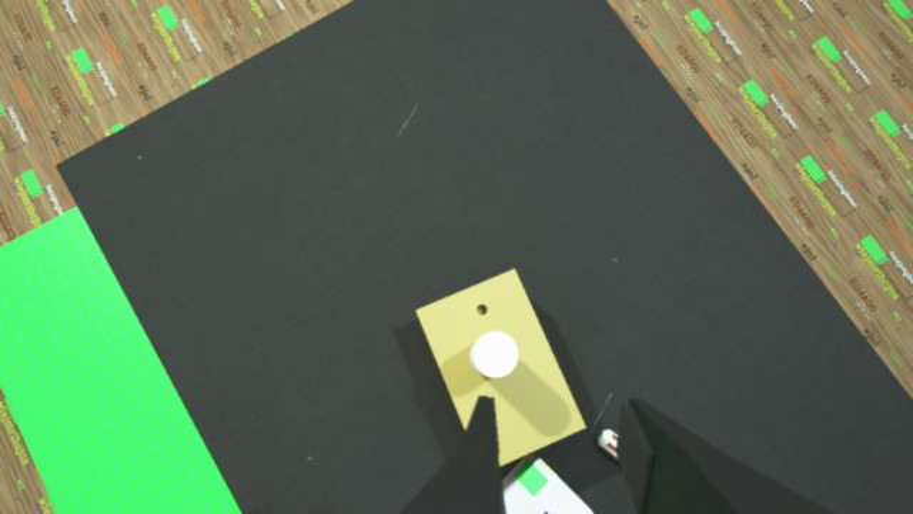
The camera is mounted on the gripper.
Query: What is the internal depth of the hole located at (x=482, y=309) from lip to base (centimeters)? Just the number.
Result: 0.9
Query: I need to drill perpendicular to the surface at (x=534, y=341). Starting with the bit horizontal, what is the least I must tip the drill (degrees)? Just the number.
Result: 90
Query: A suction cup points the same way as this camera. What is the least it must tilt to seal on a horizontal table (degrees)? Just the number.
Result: 11
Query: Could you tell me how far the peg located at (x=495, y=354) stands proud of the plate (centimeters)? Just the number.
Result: 5.1
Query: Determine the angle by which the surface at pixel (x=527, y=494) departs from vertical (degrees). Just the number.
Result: 90
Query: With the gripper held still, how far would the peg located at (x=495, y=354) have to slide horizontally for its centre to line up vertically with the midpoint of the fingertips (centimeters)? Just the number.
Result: 2.0
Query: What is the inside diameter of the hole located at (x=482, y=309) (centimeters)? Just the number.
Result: 0.7
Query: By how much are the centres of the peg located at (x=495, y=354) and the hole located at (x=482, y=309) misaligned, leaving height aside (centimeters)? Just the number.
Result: 2.9
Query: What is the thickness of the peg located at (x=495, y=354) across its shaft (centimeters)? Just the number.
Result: 2.4
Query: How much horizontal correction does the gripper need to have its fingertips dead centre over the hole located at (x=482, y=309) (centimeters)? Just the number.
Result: 4.9
